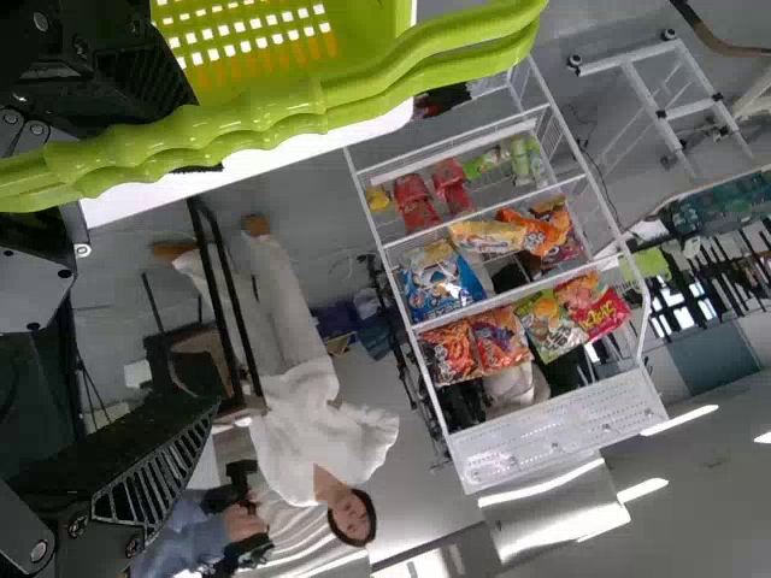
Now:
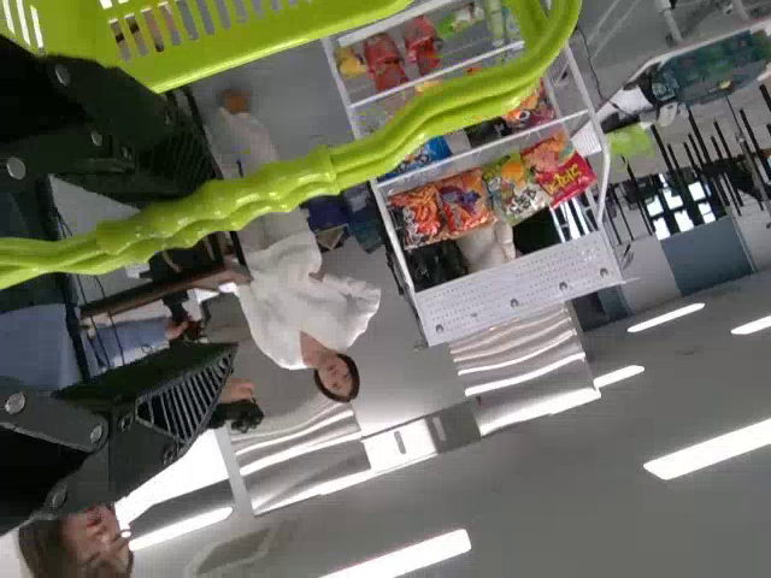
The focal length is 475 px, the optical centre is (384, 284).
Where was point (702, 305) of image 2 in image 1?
[716, 406]
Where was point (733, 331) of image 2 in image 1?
[756, 440]
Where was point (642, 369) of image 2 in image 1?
[666, 482]
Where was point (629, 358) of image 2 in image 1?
[650, 468]
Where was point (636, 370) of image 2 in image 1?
[660, 483]
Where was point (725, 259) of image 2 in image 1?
[731, 357]
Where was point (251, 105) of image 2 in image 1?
[271, 227]
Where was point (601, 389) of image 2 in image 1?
[627, 506]
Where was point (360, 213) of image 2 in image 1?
[370, 320]
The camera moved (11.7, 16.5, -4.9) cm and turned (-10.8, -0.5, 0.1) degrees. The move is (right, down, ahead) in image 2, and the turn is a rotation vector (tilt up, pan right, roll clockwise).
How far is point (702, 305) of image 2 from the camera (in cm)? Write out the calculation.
In image 1: (716, 406)
Lens distortion: small
With the camera's turn undone = (716, 406) rotated by (10.8, 0.5, -0.1) degrees = (712, 314)
Shift in x = 712 - 702 = 10 px
Pixels from centre = 712 - 384 = 328 px
Depth = (focal length * move right - pixels from centre * move ahead) / shift = (475 * 11.7 - 328 * (-4.9)) / 10 = (5557.5 - (-1607.2)) / 10 = 7164.7 / 10 = 716.5 cm
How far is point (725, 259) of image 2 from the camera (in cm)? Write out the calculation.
In image 1: (731, 357)
Lens distortion: small
With the camera's turn undone = (731, 357) rotated by (10.8, 0.5, -0.1) degrees = (734, 266)
Shift in x = 734 - 725 = 9 px, too small to triangulate
Depth by eye: about 865.7 cm
